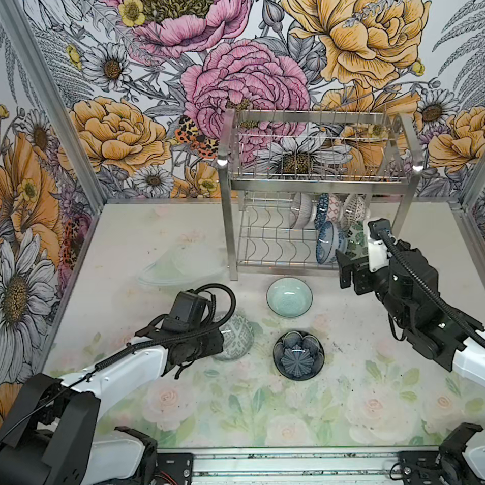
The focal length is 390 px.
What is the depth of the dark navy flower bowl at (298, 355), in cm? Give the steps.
Endpoints: (280, 337), (316, 373)
True span ~ 11.3 cm
Span in the image = sqrt((316 - 280)**2 + (373 - 337)**2) = 51 px
Depth = focal length * true span / span in the image = 390 * 11.3 / 51 = 86.4 cm
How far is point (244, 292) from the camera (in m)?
1.02
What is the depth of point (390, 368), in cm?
89.5
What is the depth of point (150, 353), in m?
0.59
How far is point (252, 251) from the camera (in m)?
1.05
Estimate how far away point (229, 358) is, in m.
0.88
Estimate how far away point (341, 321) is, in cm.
97.6
